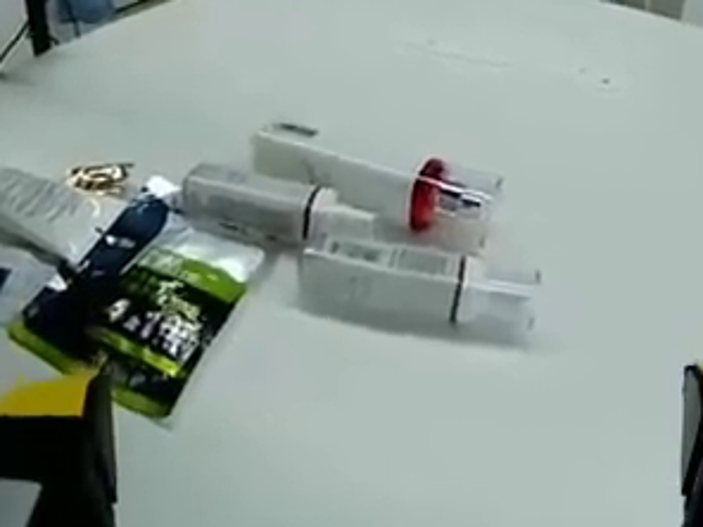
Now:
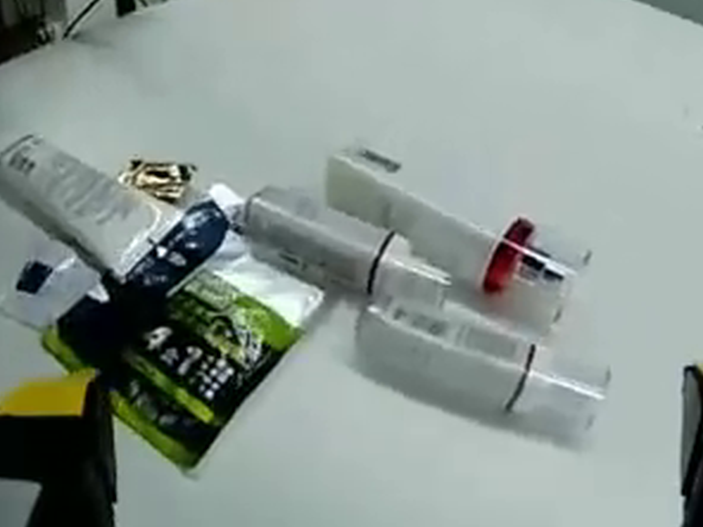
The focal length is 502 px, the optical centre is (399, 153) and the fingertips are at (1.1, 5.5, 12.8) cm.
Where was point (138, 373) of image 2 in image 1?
[104, 344]
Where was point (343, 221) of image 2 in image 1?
[271, 184]
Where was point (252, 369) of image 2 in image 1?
[208, 322]
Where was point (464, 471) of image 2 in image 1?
[418, 385]
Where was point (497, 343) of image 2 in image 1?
[429, 260]
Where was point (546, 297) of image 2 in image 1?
[469, 225]
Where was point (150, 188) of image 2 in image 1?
[93, 187]
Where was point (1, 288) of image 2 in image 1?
out of view
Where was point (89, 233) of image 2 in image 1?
[40, 232]
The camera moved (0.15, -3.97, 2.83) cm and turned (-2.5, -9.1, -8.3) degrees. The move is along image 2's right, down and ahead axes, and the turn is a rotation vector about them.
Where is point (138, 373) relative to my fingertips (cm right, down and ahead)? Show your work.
In image 1: (104, 344)
Lens distortion: too large to triangulate
Estimated depth: about 19.9 cm
Right of the camera: about -12.4 cm
Down from the camera: about 10.5 cm
From the fingertips = (right, down, depth) - fingertips = (-12.4, 10.5, 19.9) - (1.1, 5.5, 12.8) = (-13.5, 5.0, 7.1) cm
Between the fingers? no
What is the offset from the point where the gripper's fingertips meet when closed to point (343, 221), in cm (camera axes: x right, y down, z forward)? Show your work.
In image 1: (271, 184)
Lens distortion: small
Corrected for the turn = (271, 184) rotated by (2.5, 9.1, 8.3) degrees = (352, 149)
Disparity in y = 149 - 221 = -72 px
Pixels from centre = 149 - 153 = -4 px
Depth = (focal length * move down - pixels from centre * move ahead) / disparity = (502 * (-3.97) - (-4) * 2.83) / (-72) = (-1992.94 - (-11.32)) / (-72) = -1981.62 / (-72) = 27.5 cm
Right of the camera = (x - centre x) * depth / focal length = (343 - 399) * 27.5 / 502 = -3.1 cm
Down from the camera = (y - centre y) * depth / focal length = (221 - 153) * 27.5 / 502 = 3.7 cm
From the fingertips = (right, down, depth) - fingertips = (-3.1, 3.7, 27.5) - (1.1, 5.5, 12.8) = (-4.2, -1.8, 14.7) cm
Between the fingers? no
